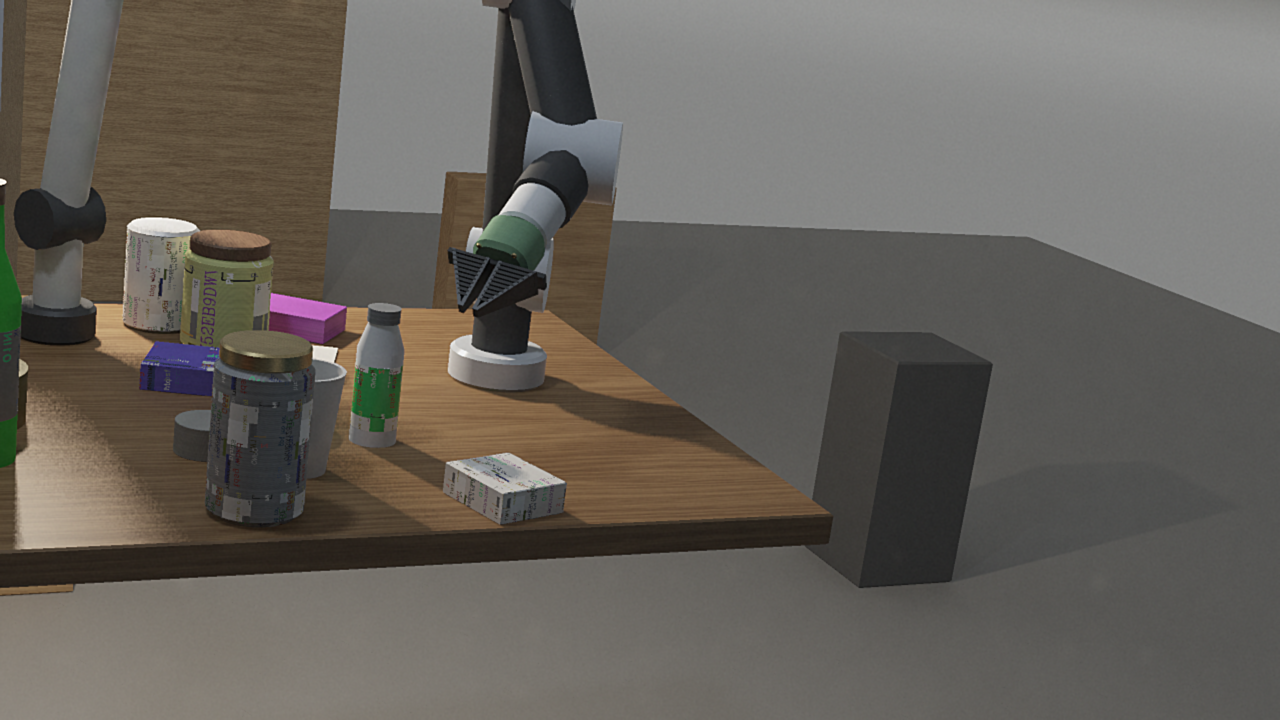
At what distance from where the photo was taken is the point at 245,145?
15.657ft

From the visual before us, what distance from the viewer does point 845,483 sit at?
11.466 feet

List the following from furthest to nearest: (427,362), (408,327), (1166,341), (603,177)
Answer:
(1166,341)
(408,327)
(427,362)
(603,177)

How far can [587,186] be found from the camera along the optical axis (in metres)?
1.602

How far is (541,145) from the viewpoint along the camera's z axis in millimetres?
1595

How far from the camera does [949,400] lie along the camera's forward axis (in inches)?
134.23

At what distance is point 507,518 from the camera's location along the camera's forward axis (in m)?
1.448

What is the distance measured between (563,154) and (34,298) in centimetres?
58.3

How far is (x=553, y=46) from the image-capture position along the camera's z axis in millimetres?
1609

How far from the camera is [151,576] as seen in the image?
1.321m

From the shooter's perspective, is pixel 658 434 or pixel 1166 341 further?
pixel 1166 341

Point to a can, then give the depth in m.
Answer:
[155, 274], 1.824 m

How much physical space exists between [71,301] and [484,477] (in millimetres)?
559

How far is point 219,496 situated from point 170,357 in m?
0.358

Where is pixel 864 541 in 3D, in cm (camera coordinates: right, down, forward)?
(44.0, 35.6, 343.3)

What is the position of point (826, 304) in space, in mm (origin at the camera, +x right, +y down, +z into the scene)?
(624, -186, 5861)

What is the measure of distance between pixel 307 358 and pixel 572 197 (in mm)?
331

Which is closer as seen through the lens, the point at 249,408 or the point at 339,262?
the point at 249,408
